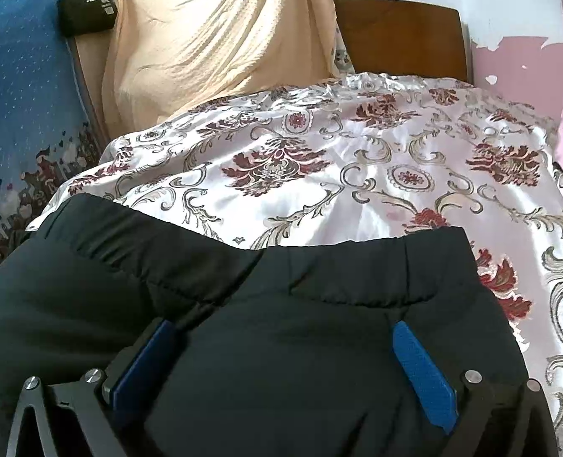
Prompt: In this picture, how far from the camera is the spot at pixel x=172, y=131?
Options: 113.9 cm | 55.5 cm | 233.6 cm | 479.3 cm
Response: 55.5 cm

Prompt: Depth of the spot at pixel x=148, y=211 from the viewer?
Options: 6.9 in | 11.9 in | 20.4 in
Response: 11.9 in

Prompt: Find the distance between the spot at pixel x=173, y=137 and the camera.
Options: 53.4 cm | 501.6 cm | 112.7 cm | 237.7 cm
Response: 53.4 cm

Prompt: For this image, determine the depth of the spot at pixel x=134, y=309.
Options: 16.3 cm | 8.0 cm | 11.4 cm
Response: 11.4 cm

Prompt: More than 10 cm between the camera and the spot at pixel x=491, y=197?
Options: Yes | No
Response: Yes

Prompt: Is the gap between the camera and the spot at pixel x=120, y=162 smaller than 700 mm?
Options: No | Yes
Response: Yes

